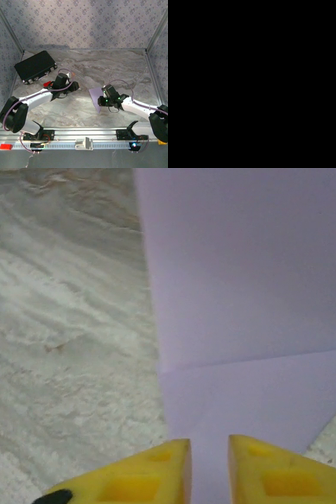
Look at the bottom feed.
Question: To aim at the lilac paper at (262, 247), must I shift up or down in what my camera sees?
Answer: Looks like up.

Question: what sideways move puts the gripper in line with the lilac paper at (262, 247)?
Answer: For the lilac paper at (262, 247): 2.4cm to the right.

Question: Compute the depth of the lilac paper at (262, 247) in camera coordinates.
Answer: Depth: 15.0cm.

